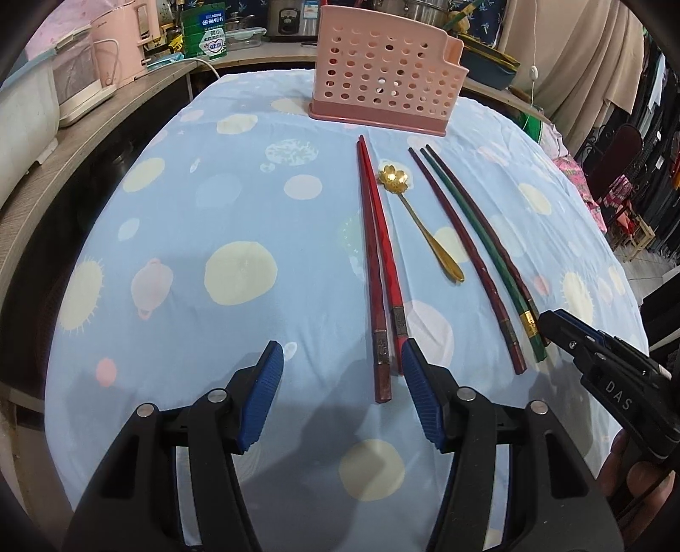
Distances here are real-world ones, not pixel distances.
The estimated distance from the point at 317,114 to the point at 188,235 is 21cm.
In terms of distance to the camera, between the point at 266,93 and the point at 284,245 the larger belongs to the point at 266,93.
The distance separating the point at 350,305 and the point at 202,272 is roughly 10cm.
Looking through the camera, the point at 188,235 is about 16cm away.
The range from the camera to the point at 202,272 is 15cm.
